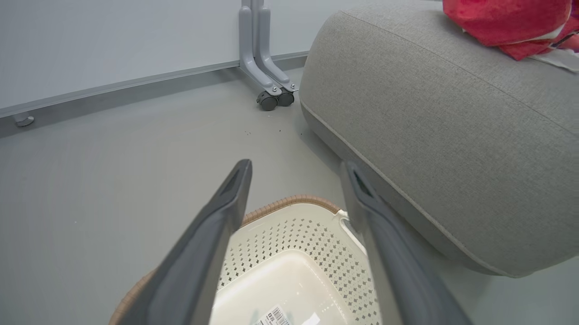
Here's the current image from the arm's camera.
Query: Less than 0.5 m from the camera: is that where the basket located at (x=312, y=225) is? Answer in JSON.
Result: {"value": true}
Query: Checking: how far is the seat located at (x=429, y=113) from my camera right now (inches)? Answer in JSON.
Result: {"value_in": 12.7}
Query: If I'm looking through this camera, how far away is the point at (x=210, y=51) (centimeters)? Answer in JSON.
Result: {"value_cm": 65.2}
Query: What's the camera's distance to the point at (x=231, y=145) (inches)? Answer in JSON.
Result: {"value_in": 22.7}
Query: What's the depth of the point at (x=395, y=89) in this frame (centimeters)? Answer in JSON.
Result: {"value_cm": 35.3}
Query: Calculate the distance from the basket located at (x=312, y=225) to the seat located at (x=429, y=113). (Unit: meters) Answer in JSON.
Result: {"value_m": 0.245}
